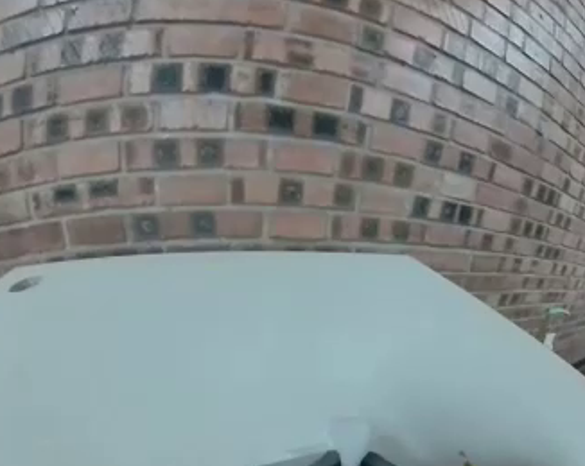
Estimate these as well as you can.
Depth estimate for pixel (x=203, y=346), please. [mm] Just the number.
230
How far away does the brick wall at (x=243, y=77) sit from the point where this was shot? [mm] Just the number.
451
Which is nearer to us in this shot, pixel (x=259, y=122) or pixel (x=350, y=388)?
pixel (x=350, y=388)
What's the range from the camera to pixel (x=296, y=144)? [mm] Just the number.
493
Is it the case that pixel (x=521, y=169) lies farther from the camera than pixel (x=273, y=101)? True or false?
true
